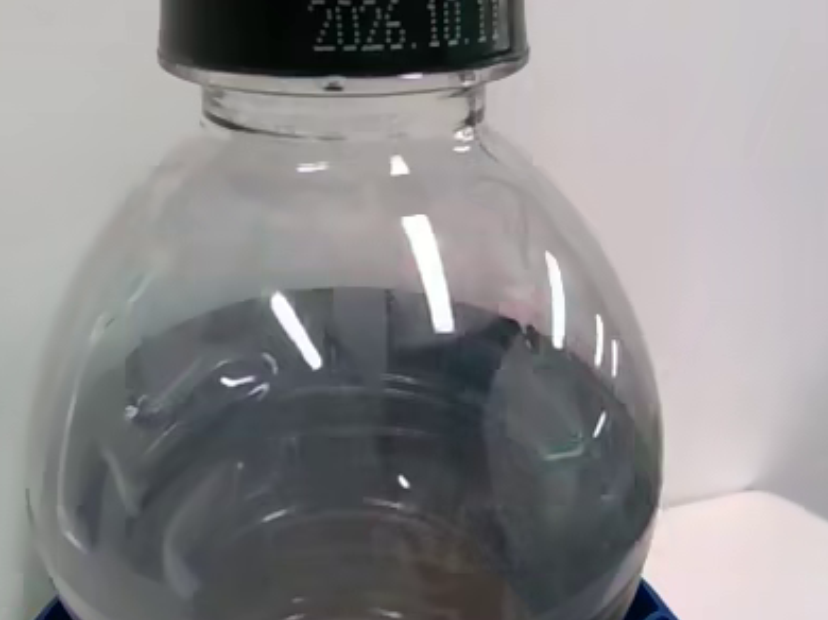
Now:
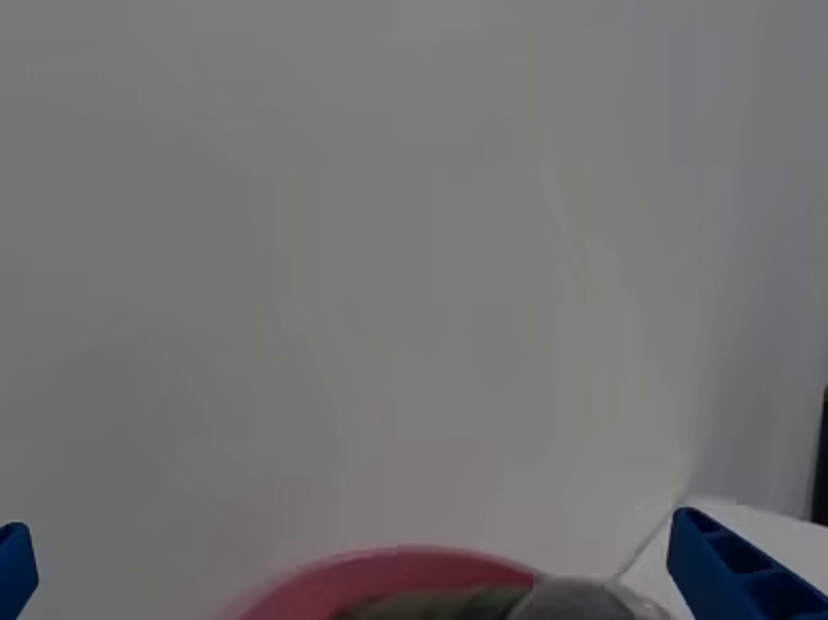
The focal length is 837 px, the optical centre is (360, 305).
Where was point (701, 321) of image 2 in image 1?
[815, 338]
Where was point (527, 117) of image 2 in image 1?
[698, 95]
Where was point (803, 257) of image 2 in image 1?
out of view
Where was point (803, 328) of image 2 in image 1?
out of view
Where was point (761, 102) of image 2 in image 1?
out of view
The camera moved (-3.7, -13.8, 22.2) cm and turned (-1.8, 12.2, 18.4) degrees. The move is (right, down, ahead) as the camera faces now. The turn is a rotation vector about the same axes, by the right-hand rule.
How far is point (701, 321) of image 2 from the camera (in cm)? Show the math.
Same point in image 1: (815, 338)
Lens distortion: small
Without the rotation = (815, 338) rotated by (1.8, -12.2, -18.4) degrees = (593, 204)
Parallax in y = 204 - 321 = -117 px
Pixels from centre = 204 - 305 = -101 px
Depth = (focal length * move down - pixels from centre * move ahead) / parallax = (837 * (-13.8) - (-101) * 22.2) / (-117) = (-11550.6 - (-2242.2)) / (-117) = -9308.4 / (-117) = 79.6 cm
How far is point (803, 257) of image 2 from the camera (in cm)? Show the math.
Same point in image 1: out of view, so can't triangulate
Depth ≈ 108.6 cm
